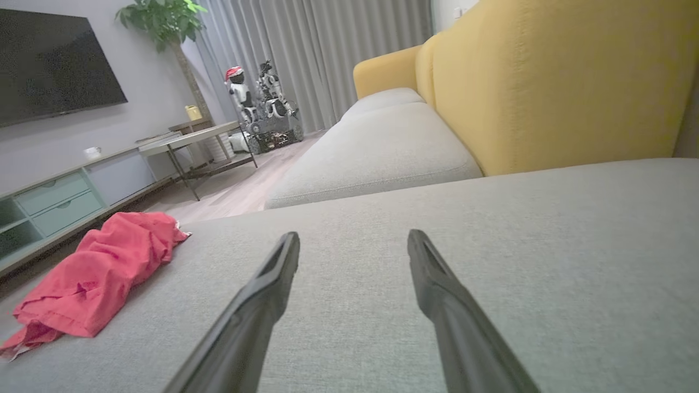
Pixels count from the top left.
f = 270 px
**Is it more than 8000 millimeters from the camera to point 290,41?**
Nope

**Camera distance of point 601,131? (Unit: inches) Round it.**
18 inches

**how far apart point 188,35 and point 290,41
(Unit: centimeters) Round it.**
116 centimeters

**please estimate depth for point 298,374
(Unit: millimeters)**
197 millimeters

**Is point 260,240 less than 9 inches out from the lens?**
Nope

